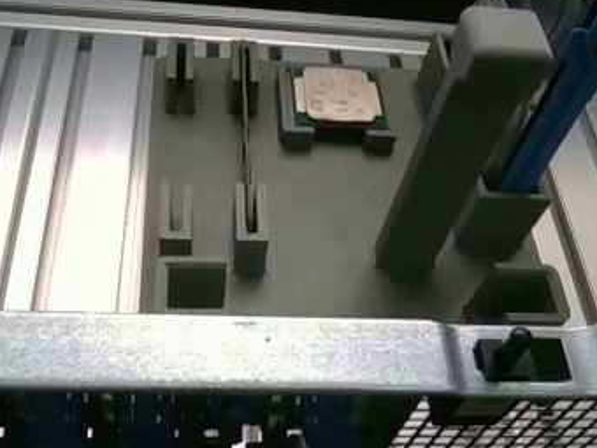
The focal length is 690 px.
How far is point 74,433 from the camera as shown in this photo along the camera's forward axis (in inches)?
5.80

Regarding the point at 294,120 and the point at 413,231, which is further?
the point at 294,120

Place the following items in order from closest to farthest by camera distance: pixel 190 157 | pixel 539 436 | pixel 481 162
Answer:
pixel 539 436
pixel 481 162
pixel 190 157

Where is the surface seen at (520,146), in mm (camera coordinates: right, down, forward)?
(106, -36, 339)

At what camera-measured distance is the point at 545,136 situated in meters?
0.33

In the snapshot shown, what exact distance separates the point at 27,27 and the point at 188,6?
0.11m

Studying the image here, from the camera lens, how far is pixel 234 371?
12.7cm

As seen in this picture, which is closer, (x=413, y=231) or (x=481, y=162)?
(x=481, y=162)

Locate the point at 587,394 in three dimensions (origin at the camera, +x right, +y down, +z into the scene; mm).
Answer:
(58, 34, 137)

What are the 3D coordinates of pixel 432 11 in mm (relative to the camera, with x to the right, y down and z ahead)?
(274, -432, 1471)

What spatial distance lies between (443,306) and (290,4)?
1.19 m

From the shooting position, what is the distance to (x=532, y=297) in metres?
0.33

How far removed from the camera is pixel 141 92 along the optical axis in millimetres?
435

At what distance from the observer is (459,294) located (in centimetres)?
35.9

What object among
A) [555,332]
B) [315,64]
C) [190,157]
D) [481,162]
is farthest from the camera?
[315,64]

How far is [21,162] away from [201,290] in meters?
0.14

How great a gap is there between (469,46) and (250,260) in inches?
5.76

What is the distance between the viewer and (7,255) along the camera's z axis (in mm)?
342

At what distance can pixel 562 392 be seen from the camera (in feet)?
0.45

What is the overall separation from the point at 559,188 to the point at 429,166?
0.16 metres

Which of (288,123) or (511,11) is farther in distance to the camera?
(288,123)

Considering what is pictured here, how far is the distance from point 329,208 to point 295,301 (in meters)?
0.07

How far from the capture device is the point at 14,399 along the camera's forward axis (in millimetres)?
150
